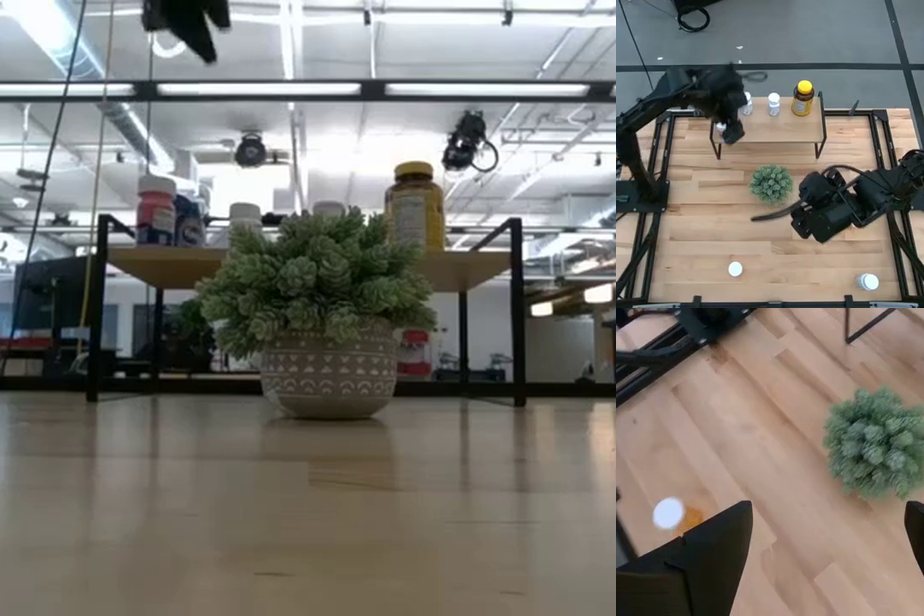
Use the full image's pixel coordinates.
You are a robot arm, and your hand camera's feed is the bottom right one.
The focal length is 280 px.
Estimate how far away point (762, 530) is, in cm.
43.7
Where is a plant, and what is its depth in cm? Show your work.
Position in the image: (881, 443)
Edges: (855, 492), (900, 398)
Size in pixels = √((900 - 855)² + (492 - 398)²) = 104 px
Real size ≈ 13.2 cm
Depth = focal length × real size / size in pixels = 280 × 13.2 / 104 = 35.5 cm
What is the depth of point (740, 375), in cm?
54.2
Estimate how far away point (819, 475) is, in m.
0.46
